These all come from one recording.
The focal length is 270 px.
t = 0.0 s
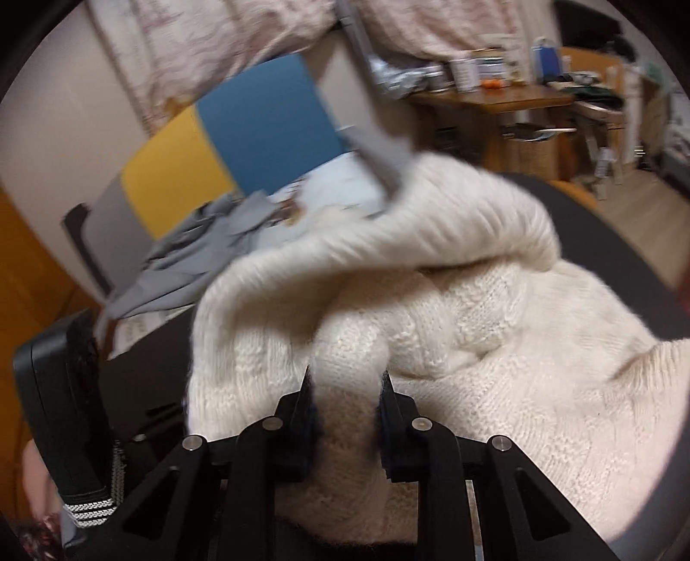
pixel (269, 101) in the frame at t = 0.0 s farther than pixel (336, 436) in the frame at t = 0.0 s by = 571 millimeters.
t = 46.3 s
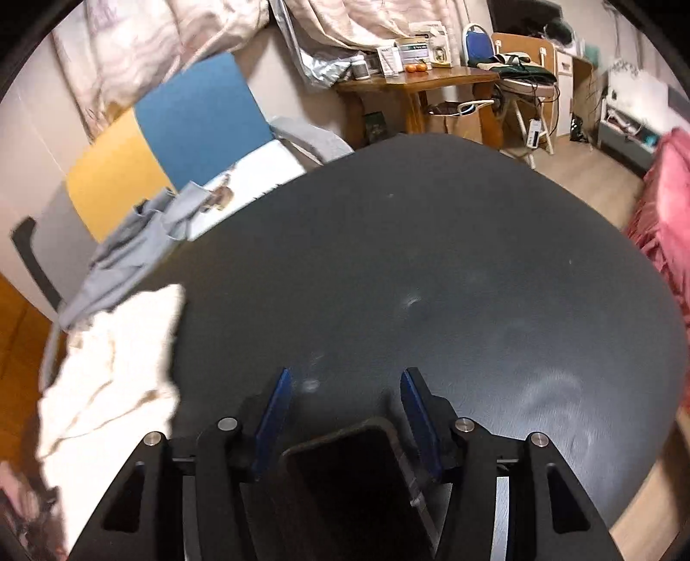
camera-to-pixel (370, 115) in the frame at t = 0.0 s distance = 947 millimeters.
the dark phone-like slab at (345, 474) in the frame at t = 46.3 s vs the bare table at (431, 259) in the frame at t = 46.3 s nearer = The dark phone-like slab.
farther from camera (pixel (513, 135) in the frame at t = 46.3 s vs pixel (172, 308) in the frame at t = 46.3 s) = Pixel (513, 135) in the frame at t = 46.3 s.
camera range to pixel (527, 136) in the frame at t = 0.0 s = 629 millimeters.
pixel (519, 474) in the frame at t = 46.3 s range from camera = 58 millimeters.
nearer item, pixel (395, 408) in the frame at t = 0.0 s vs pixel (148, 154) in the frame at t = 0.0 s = Pixel (395, 408) in the frame at t = 0.0 s.
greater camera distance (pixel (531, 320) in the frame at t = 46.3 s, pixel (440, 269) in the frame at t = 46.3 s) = Pixel (440, 269) in the frame at t = 46.3 s.
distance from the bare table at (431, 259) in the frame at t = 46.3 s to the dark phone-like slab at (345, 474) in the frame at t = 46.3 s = 185 millimeters.
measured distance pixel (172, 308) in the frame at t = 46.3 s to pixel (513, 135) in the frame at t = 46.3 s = 1763 millimeters.
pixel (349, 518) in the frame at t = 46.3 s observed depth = 123 millimeters.
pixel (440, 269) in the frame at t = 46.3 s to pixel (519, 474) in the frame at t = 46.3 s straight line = 179 millimeters.
